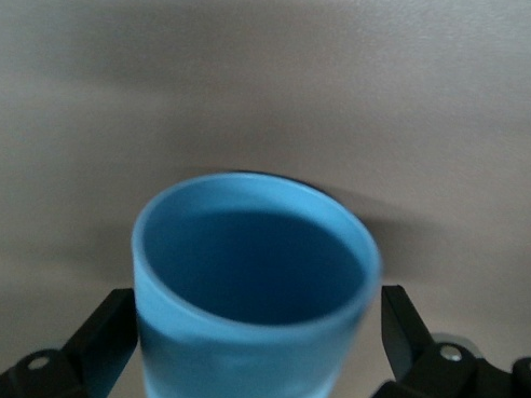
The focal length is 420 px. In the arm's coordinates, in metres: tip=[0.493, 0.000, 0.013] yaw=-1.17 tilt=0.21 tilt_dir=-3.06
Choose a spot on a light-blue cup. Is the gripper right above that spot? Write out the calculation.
Light-blue cup: pixel (257, 290)
Spot straight below the gripper: (263, 277)
Gap right in the image: about -0.003 m
Gap up in the image: about -0.006 m
Image right, in the arm's axes = (cos(yaw), sin(yaw)) = (cos(-1.17), sin(-1.17)) = (0.390, -0.921)
Image up, in the arm's axes = (-sin(yaw), cos(yaw)) = (0.921, 0.390)
Move = gap right * image right + gap up * image up = -0.003 * (0.390, -0.921) + (-0.006) * (0.921, 0.390) = (-0.007, 0.000) m
Goal = tip + move = (0.493, 0.000) + (-0.007, 0.000) = (0.486, 0.000) m
Distance to move = sqrt((-0.007)^2 + 0.000^2) = 0.007 m
Lined up (within 0.02 m)? 0.007 < 0.02, so yes
